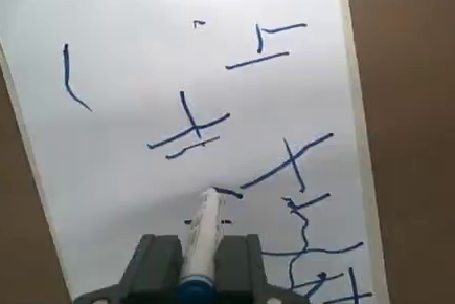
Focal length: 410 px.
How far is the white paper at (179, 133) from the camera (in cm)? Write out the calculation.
Physical span ≈ 21.5 cm
Endpoints: (30, 156), (354, 108)
Span in pixels = sqrt((354 - 30)^2 + (156 - 108)^2) = 328 px
Depth = focal length * physical span / span in pixels = 410 * 21.5 / 328 = 26.9 cm
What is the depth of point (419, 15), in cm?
25.2
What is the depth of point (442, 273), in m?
0.29
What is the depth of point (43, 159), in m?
0.27
